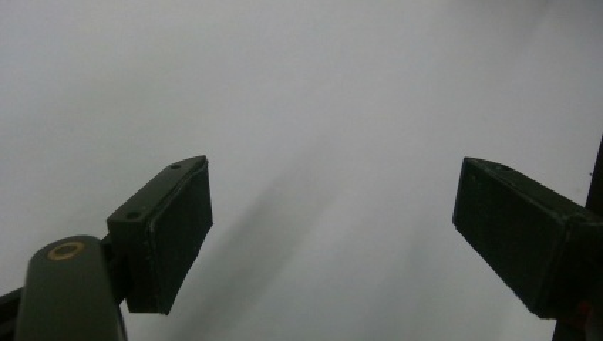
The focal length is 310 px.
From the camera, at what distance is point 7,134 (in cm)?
13.6

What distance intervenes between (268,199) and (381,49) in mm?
128

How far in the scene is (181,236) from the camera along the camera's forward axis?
77 mm

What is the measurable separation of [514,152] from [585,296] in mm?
156

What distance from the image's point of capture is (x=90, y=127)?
14.5cm

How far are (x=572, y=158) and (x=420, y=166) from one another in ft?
0.38

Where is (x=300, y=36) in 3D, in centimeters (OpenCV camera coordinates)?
(-0.1, -8.4, 19.3)

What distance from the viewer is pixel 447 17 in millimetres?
227

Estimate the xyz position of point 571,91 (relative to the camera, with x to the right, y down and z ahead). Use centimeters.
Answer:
(20.0, -5.9, 22.7)

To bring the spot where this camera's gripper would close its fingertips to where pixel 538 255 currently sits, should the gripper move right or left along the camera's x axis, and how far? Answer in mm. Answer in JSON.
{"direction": "right", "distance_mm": 44}

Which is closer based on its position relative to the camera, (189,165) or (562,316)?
(562,316)

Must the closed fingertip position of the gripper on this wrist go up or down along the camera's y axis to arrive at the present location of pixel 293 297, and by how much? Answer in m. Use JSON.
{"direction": "down", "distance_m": 0.055}

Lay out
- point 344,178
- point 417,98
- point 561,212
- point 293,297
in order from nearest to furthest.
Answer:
point 561,212 → point 293,297 → point 344,178 → point 417,98

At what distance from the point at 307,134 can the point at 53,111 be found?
123mm

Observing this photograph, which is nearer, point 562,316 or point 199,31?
point 562,316

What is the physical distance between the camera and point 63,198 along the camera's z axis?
13.2cm

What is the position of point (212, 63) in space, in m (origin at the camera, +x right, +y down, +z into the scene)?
(-0.050, -0.060, 0.172)

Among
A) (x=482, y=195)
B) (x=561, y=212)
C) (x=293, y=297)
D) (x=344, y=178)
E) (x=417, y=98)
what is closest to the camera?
(x=561, y=212)

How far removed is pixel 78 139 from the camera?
5.58 inches

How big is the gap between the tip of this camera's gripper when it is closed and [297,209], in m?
0.05

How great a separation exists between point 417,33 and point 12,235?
25.0 cm

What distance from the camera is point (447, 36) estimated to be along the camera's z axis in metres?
0.22

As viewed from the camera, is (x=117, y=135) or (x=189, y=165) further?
(x=117, y=135)

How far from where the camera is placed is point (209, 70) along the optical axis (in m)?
0.17

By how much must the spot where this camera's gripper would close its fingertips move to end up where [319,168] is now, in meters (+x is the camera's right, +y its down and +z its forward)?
(-0.001, -0.003, 0.052)

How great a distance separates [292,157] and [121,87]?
9.3 centimetres

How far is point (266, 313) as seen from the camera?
13.3 cm
